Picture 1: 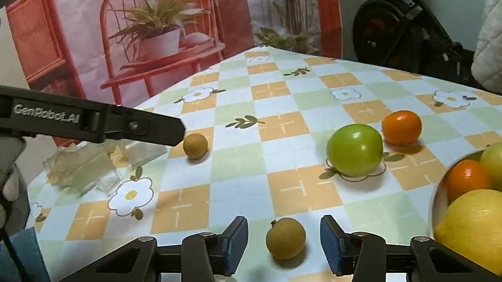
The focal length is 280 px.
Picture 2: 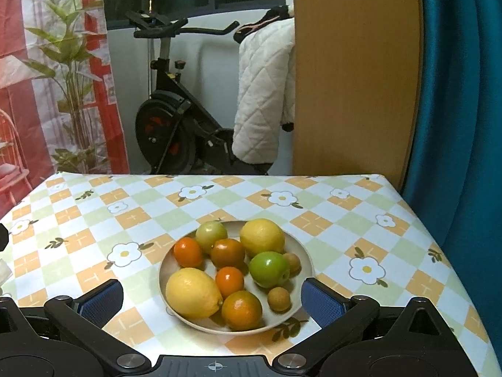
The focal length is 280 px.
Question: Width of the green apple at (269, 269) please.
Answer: 4.6 centimeters

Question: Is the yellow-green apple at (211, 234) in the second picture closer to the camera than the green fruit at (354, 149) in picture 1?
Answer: no

